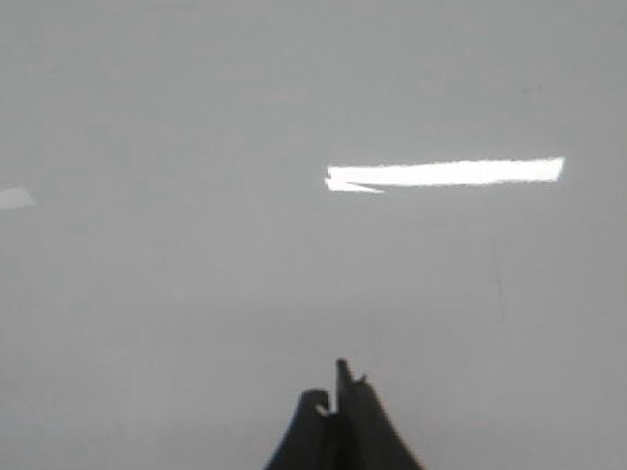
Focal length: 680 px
Query: how far away is the whiteboard at (96, 73) from the camera in this shot
Answer in mm. Return JSON.
Result: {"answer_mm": 365}
Query: Roughly how far is the spot at pixel (110, 193) from the whiteboard at (96, 73) in the actual scene in mm? Return JSON.
Result: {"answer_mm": 64}
Query: From the camera, how far is the spot at pixel (483, 153) in mm? Return JSON.
Result: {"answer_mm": 340}
Query: Determine whether the spot at pixel (110, 193) is positioned at a distance of less than 900 mm from the camera. Return JSON.
Result: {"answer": true}
Query: Distance of the spot at pixel (616, 13) relative to the spot at pixel (460, 426) in mm? Return JSON.
Result: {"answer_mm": 216}
Query: How far does the spot at pixel (431, 175) lie from the point of view of this shot in mm? Return JSON.
Result: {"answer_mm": 342}
Query: How far into the scene is the spot at pixel (239, 93), counting from the camera in mm? Return JSON.
Result: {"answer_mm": 356}
Query: What distance separates the spot at pixel (469, 161) from the camera in mm? Return JSON.
Result: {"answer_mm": 340}
